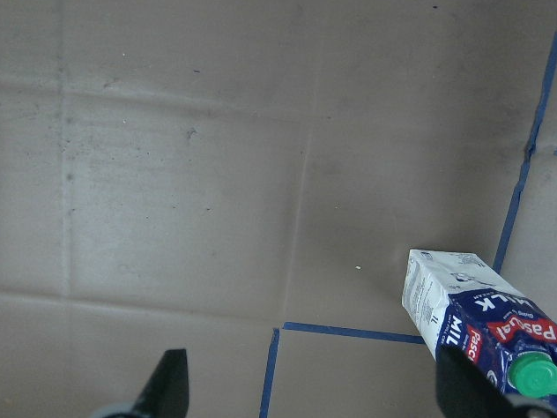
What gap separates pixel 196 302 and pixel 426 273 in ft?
0.818

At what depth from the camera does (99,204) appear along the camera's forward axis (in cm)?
43.8

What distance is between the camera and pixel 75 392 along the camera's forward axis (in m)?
0.496

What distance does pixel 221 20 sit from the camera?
39.4cm

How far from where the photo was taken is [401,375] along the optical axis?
490 mm

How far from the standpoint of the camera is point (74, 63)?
15.89 inches

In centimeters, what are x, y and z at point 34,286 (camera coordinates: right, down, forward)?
(-27.5, 8.7, 46.2)

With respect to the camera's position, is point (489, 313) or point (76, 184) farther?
point (76, 184)

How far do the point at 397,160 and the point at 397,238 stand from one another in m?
0.086

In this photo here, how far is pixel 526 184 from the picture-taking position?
43.4 cm

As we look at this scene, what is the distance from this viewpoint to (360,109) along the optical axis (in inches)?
16.34

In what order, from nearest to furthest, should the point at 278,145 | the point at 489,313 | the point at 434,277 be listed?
the point at 489,313 → the point at 434,277 → the point at 278,145

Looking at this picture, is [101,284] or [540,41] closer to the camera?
[540,41]

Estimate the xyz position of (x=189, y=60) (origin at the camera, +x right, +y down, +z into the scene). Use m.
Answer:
(-0.088, -0.146, 0.403)

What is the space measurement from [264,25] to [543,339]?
1.158 feet

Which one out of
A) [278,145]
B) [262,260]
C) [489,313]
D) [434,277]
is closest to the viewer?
[489,313]

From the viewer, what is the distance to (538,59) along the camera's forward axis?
0.403m

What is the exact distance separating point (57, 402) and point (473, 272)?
1.653ft

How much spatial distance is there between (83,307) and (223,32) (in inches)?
13.29

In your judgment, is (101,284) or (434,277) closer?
(434,277)

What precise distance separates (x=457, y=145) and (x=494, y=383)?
0.773 feet

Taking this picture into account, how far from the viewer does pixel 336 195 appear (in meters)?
0.436

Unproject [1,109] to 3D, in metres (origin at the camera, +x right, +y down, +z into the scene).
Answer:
(-0.281, -0.101, 0.414)
